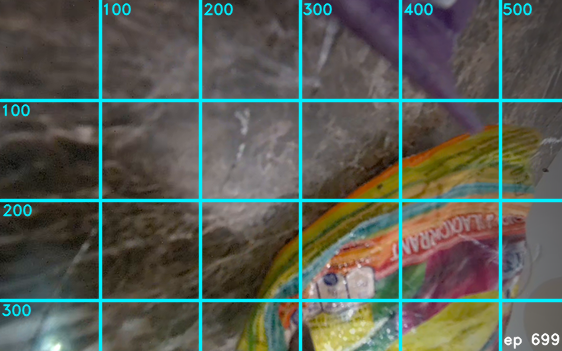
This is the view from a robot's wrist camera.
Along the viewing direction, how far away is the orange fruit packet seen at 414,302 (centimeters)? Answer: 9.5cm
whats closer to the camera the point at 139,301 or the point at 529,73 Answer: the point at 139,301
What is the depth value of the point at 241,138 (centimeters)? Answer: 6.4cm
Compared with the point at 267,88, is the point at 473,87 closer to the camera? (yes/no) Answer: no
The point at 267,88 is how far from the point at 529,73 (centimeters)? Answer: 14.1cm
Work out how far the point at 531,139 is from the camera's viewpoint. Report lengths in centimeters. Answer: 10.7cm
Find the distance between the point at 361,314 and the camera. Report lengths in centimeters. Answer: 9.1cm
